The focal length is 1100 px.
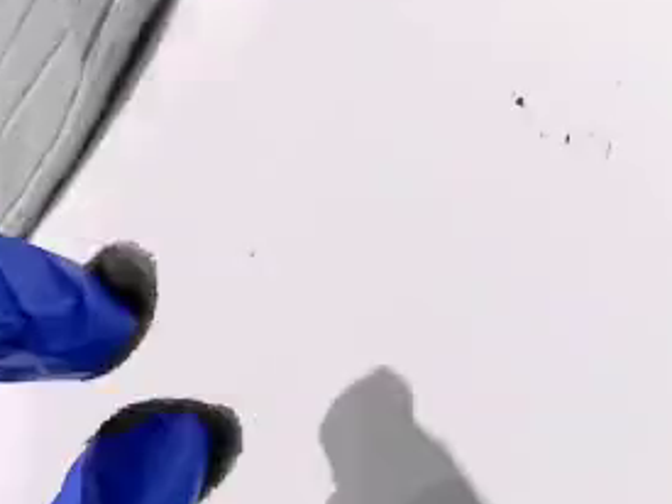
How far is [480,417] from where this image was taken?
0.451ft

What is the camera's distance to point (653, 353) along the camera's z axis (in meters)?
0.12

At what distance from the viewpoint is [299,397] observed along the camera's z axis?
0.17m

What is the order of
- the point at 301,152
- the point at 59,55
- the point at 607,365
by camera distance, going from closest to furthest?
the point at 607,365
the point at 301,152
the point at 59,55

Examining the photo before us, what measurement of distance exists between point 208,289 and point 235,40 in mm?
47

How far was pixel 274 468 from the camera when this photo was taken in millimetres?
170

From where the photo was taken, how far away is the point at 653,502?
115mm

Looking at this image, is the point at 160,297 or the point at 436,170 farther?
the point at 160,297

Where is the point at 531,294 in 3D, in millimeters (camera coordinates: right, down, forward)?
(24, 5, 134)

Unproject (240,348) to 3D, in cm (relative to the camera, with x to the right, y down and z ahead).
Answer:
(-1.6, 1.6, 18.4)

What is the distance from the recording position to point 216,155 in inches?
7.99

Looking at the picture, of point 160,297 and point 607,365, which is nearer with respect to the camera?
point 607,365

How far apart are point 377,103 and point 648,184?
52 millimetres

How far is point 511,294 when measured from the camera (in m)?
0.14

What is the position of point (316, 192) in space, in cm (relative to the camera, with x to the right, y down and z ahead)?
(-0.3, -0.9, 17.4)

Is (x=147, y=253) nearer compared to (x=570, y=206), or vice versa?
(x=570, y=206)

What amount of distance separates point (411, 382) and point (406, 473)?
12 millimetres

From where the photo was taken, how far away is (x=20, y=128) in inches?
11.29

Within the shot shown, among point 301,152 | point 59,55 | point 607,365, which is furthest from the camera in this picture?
point 59,55

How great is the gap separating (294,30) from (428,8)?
3.5 centimetres

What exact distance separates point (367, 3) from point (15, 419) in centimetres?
14.2

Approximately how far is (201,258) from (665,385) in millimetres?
103

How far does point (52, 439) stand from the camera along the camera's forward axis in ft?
0.78
